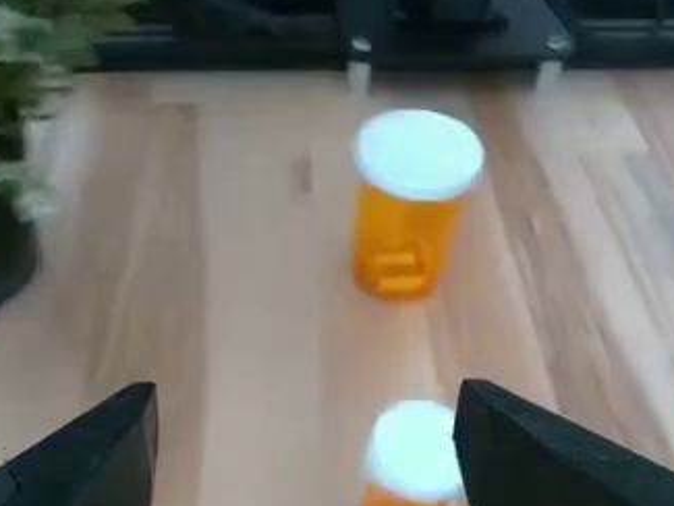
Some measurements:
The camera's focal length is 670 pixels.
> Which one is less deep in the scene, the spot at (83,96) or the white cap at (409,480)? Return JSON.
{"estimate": "white cap at (409,480)"}
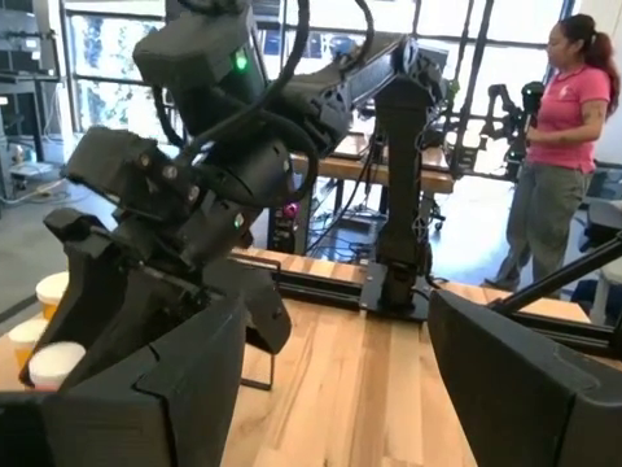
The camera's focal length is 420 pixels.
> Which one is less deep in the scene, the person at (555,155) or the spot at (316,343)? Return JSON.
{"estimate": "spot at (316,343)"}
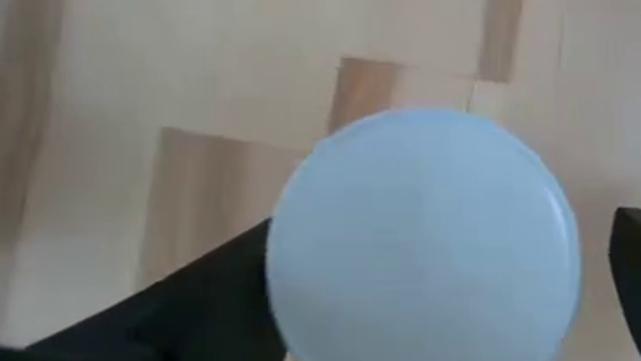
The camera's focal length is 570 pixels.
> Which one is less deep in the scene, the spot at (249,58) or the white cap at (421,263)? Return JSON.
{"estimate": "white cap at (421,263)"}
